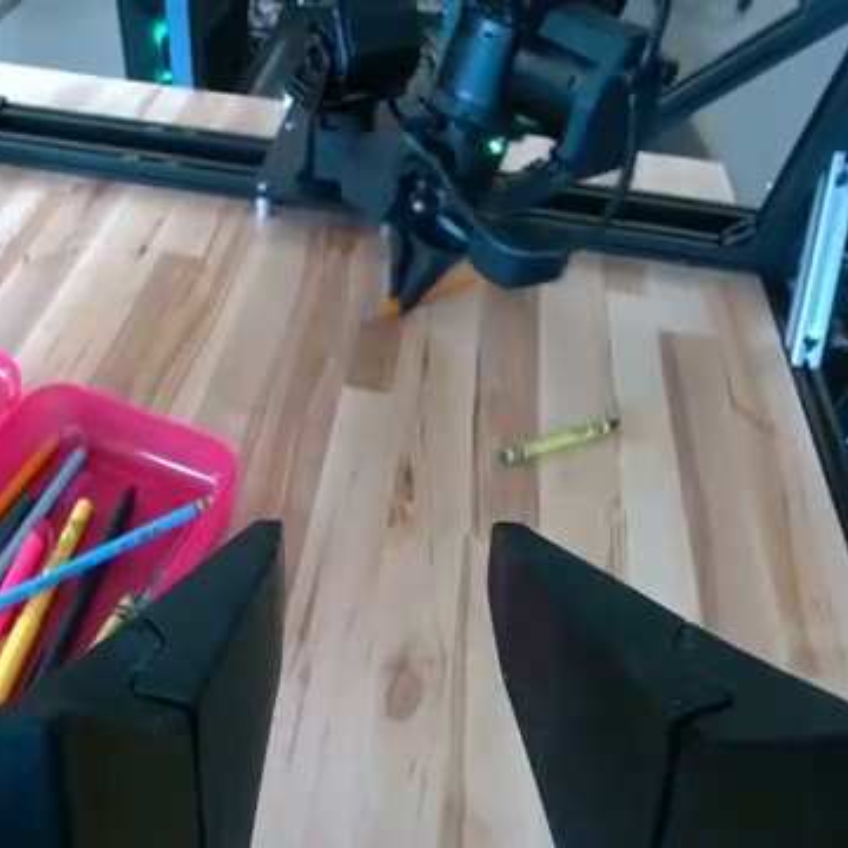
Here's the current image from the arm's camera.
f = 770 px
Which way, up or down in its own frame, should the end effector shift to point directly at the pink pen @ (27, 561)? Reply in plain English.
To aim directly at the pink pen @ (27, 561), the end effector must shift, in its own frame, down.
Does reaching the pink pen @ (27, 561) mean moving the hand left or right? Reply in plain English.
Horizontally, the pink pen @ (27, 561) is offset from the gripper to the left.
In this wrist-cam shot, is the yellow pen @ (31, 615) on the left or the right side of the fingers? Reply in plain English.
Compared with the jaws, the yellow pen @ (31, 615) is off to the left.
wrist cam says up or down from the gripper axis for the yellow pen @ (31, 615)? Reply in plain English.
In this camera frame, the fingers aim at the yellow pen @ (31, 615) once they move down.
